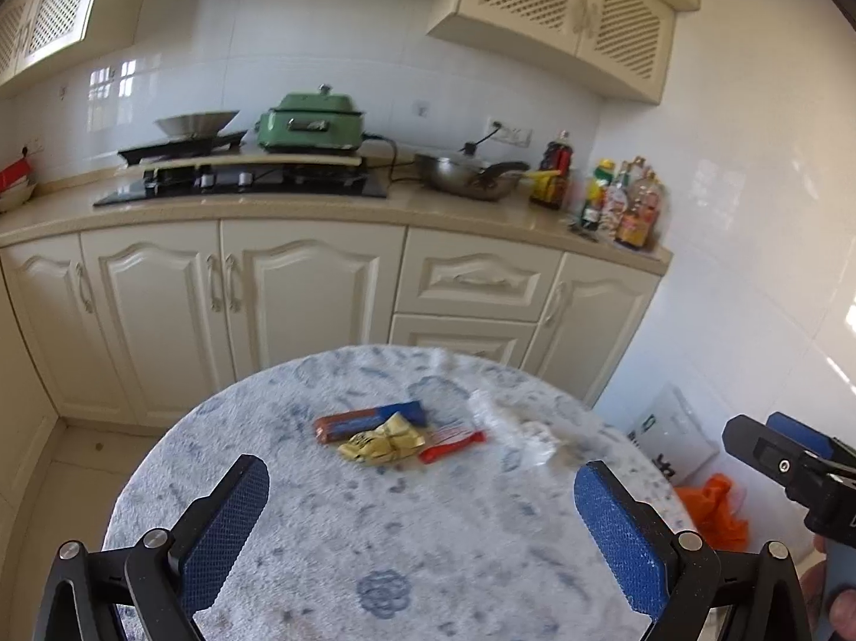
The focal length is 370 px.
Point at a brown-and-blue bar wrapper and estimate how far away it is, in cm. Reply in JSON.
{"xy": [367, 420], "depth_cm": 34.1}
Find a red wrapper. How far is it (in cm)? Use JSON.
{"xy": [454, 445], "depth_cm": 35.0}
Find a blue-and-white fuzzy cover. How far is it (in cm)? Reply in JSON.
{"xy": [395, 534], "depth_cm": 26.9}
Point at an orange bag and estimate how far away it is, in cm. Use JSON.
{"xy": [717, 510], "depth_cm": 65.1}
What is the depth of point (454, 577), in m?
0.24
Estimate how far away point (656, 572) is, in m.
0.06
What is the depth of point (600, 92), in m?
1.03
